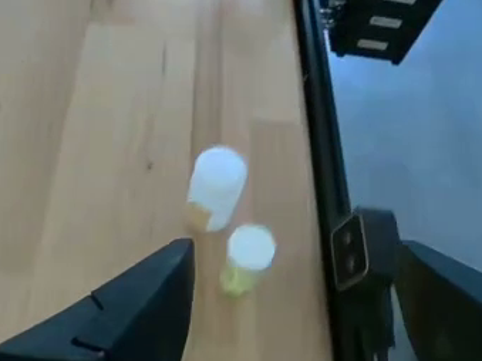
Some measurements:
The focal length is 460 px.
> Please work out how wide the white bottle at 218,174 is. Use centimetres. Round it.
3 cm.
